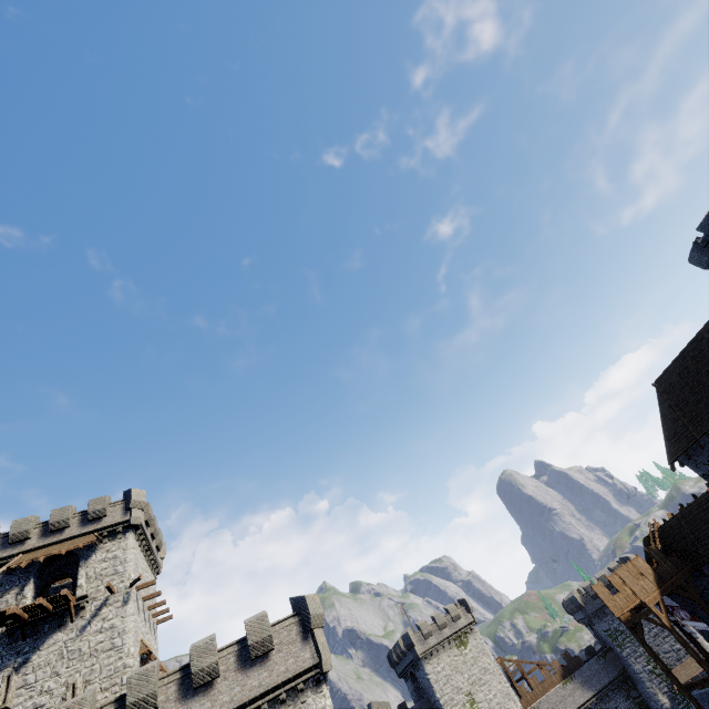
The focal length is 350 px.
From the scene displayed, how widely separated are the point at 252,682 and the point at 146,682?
211 inches

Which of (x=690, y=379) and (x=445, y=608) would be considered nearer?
(x=690, y=379)

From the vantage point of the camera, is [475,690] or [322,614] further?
[475,690]

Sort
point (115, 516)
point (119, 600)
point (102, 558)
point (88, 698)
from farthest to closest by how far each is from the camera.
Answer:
point (115, 516)
point (102, 558)
point (119, 600)
point (88, 698)

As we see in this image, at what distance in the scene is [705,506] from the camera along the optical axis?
88.9 ft

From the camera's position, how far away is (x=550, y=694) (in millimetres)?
47156

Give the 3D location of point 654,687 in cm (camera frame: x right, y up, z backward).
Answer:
(3822, -4246, -4522)

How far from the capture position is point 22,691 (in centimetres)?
2188

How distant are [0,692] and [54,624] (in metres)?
3.63

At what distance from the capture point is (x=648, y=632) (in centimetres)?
4831

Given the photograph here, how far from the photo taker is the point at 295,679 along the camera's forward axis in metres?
19.8

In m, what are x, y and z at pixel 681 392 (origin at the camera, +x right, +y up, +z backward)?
(27.78, -3.24, -30.08)

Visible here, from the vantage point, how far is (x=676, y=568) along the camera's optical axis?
26.4 m

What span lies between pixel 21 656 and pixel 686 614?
44716 mm

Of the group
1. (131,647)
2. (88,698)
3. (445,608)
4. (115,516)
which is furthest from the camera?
(445,608)

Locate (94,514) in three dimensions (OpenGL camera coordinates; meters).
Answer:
(-21.78, -13.42, -29.72)

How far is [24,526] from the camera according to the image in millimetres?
28141

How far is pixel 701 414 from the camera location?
1102 inches

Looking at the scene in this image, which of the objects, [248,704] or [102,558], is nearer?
[248,704]

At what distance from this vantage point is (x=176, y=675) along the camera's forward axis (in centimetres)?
1920

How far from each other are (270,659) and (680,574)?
29.4 meters

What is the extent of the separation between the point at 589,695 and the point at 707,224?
58.6 metres

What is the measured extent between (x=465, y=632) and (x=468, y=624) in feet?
3.38
